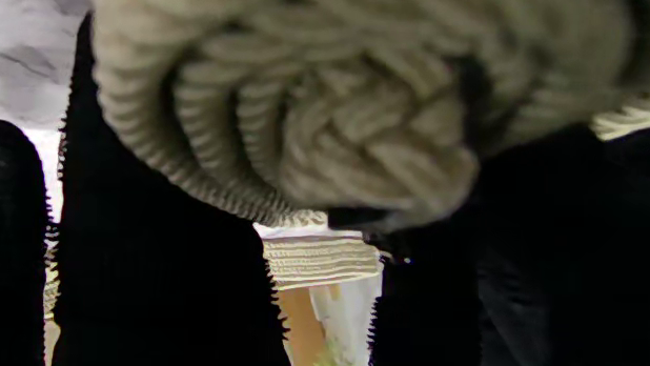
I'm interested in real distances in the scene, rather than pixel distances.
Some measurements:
[INFO] spatial distance the point at (283, 57) to the point at (300, 313): 1.060 meters
[INFO] spatial distance the point at (34, 134) to the point at (367, 249): 0.408 meters
[INFO] spatial distance the point at (191, 161) to the point at (450, 14): 0.034 meters
[INFO] farthest of the point at (300, 313) and the point at (191, 161): The point at (300, 313)
[INFO] sensor-to-point at (450, 14) distance: 0.058 meters
[INFO] lens-to-point at (283, 57) distance: 0.060 meters
[INFO] the point at (34, 134) depth from viewpoint: 0.129 meters
